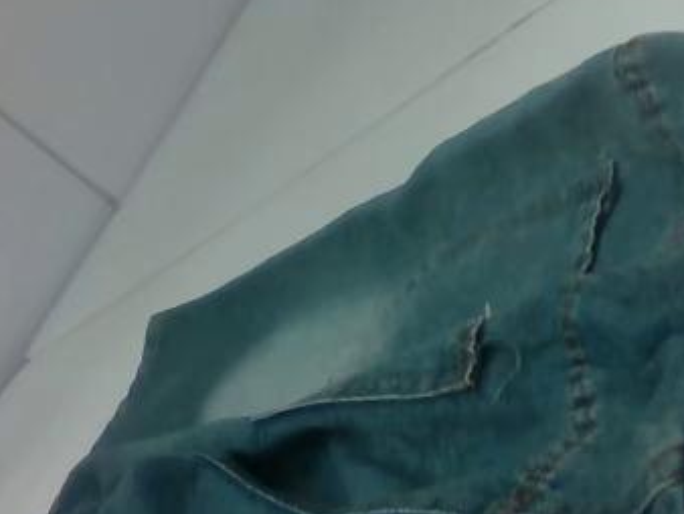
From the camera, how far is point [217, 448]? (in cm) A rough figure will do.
It's roughly 45 cm from the lens.

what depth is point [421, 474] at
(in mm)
Depth: 358 mm.

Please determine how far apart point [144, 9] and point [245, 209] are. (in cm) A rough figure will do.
The distance is about 51 cm.

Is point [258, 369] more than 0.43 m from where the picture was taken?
yep

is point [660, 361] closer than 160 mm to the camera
nope

